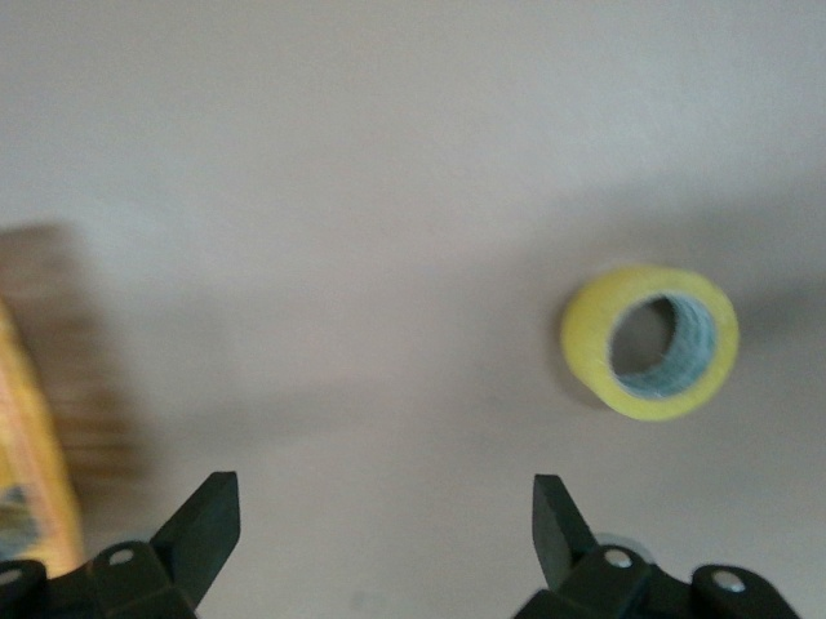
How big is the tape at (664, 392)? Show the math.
Actual size: about 12.1 cm
Edges: (562, 343), (737, 343)
Apparent size = 737 - 562 = 175 px
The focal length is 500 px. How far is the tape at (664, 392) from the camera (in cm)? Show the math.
Depth = focal length * actual size / apparent size = 500 * 12.1 / 175 = 34.6 cm
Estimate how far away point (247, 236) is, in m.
0.368
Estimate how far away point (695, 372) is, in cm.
36.8
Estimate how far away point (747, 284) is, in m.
0.392
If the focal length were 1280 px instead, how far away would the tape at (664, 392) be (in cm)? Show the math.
Depth = focal length * actual size / apparent size = 1280 * 12.1 / 175 = 88.5 cm
